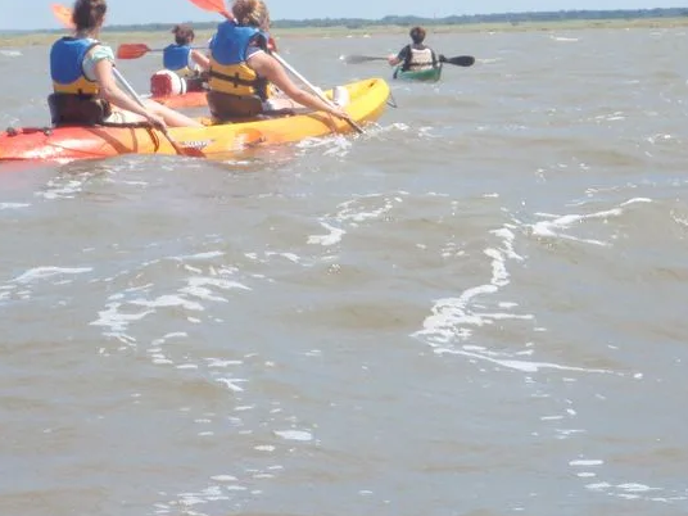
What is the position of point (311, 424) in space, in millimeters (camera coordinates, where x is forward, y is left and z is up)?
(4317, 105, -532)

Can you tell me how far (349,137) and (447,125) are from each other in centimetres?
229

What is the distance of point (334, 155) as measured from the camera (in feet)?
34.6

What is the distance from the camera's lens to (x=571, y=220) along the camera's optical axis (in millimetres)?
7740

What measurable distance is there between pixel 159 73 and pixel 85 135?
594 centimetres

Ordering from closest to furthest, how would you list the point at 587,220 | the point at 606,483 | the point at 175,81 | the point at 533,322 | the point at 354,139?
the point at 606,483 → the point at 533,322 → the point at 587,220 → the point at 354,139 → the point at 175,81

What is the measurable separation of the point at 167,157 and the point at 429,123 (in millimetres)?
4451

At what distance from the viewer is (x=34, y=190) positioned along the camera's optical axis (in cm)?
847

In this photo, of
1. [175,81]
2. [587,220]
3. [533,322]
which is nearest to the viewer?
[533,322]

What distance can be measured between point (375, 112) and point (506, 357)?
7977 mm

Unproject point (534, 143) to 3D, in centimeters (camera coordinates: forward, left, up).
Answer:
(1167, -166, 100)

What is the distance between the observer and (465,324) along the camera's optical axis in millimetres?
5559

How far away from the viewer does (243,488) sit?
148 inches

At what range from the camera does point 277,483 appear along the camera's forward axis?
12.5 ft

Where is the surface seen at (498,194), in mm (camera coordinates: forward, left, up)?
(8886, -1023, 420)

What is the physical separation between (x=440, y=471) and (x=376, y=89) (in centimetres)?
991

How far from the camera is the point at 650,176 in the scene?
9.89 metres

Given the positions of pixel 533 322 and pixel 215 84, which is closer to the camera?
pixel 533 322

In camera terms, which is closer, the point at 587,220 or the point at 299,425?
the point at 299,425

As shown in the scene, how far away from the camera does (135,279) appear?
6.09m

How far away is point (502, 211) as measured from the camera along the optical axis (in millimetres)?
7829

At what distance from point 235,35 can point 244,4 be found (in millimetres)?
259

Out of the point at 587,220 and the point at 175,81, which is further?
the point at 175,81
